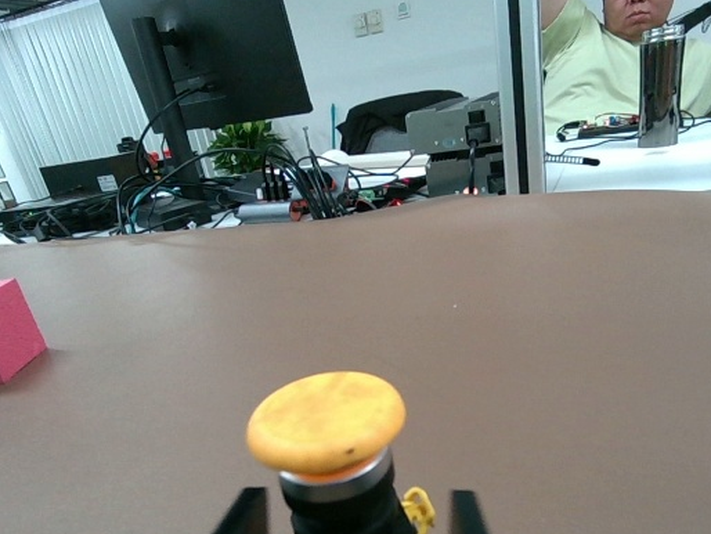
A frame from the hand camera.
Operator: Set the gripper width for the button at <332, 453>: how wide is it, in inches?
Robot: My estimate is 1.5 in.
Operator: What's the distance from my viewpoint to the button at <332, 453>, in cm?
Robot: Looks like 11.6 cm.
